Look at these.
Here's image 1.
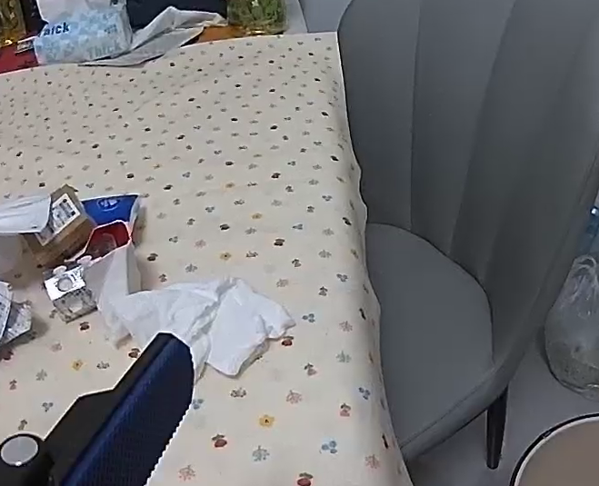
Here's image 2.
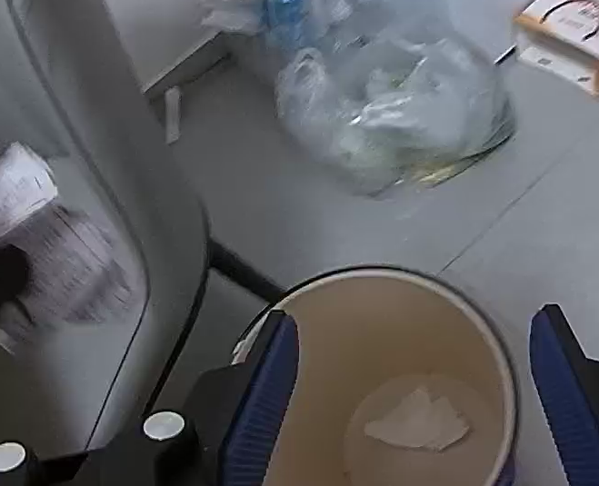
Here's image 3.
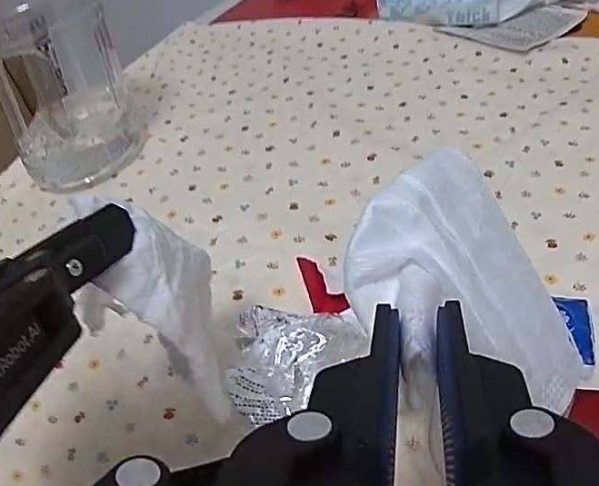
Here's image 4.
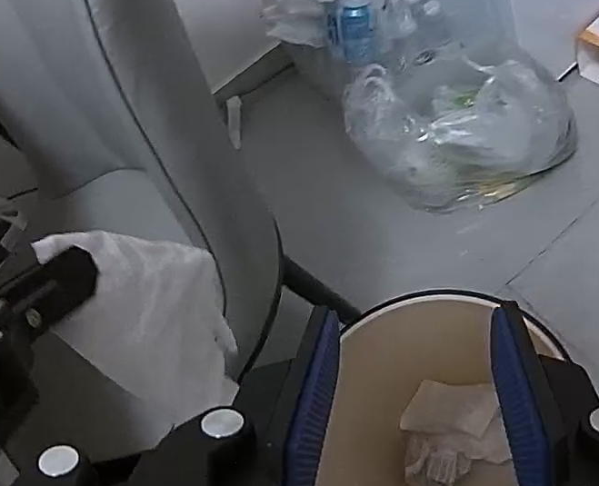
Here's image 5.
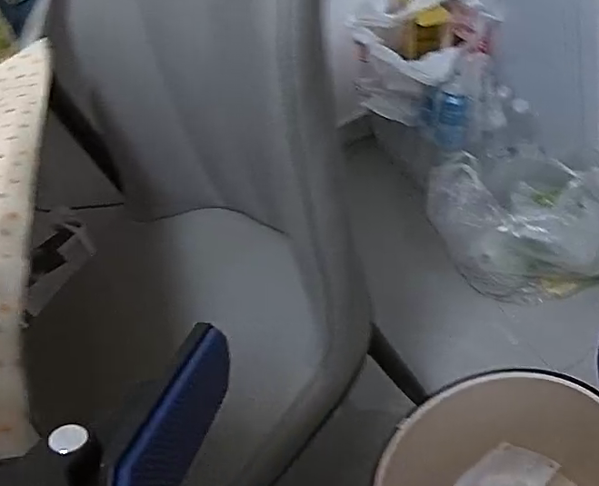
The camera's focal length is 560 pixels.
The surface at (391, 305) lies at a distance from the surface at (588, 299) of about 38.1cm.
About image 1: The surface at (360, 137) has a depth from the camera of 82.5cm.
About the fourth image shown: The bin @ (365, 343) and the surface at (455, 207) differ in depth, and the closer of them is the bin @ (365, 343).
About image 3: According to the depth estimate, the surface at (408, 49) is 55.3cm from the camera.
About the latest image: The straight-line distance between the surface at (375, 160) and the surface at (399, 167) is 8.6cm.
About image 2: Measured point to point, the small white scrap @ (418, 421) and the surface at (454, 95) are 47.0cm apart.
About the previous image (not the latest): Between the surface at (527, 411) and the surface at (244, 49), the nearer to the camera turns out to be the surface at (527, 411).
